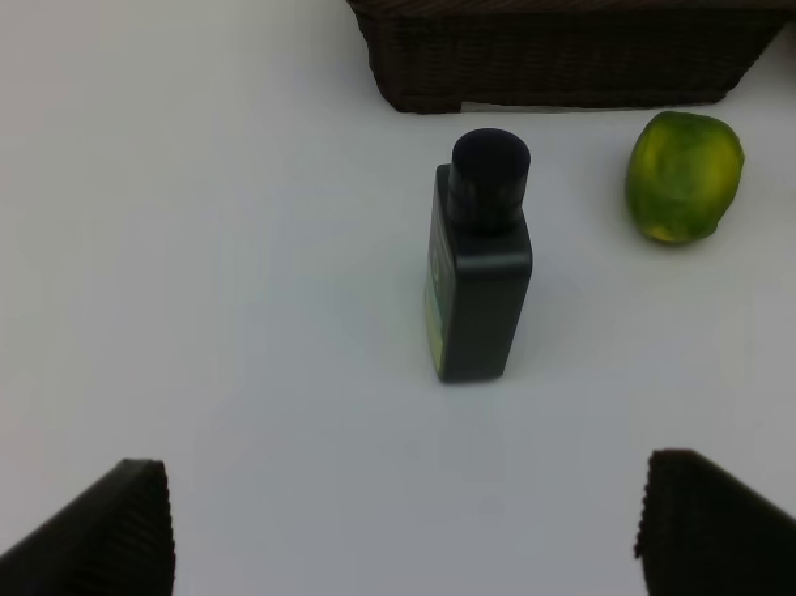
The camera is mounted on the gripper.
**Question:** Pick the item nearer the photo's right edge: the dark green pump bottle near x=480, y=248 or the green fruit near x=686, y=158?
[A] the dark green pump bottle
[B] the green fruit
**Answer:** B

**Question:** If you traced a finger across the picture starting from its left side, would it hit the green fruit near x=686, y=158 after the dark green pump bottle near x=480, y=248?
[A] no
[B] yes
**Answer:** B

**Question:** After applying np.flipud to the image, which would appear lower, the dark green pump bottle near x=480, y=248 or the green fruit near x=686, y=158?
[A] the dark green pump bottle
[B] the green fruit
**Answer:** B

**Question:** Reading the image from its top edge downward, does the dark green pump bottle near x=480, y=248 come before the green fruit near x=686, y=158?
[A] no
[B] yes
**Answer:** A

